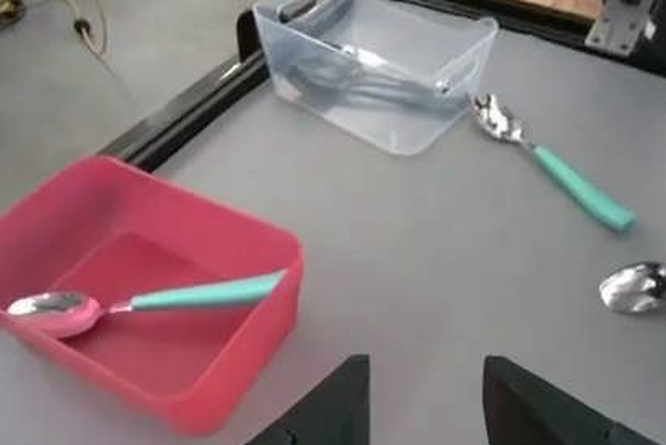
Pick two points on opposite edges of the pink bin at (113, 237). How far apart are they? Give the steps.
Actual span ≈ 19.2 cm
Edges: (13, 207), (272, 354)
Span in pixels = √((272 − 13)² + (354 − 207)²) = 298 px
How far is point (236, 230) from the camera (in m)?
0.343
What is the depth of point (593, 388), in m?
0.341
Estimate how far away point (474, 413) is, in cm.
32.7
